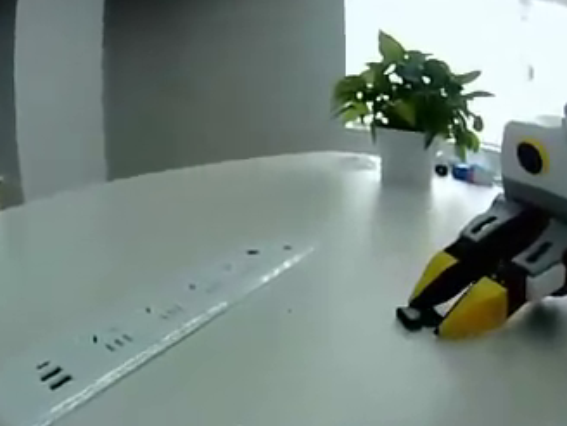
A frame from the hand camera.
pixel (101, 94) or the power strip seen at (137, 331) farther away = pixel (101, 94)
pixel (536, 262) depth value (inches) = 7.5
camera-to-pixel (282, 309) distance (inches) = 8.8
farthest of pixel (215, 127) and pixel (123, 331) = pixel (215, 127)
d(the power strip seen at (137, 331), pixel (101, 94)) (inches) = 103.7
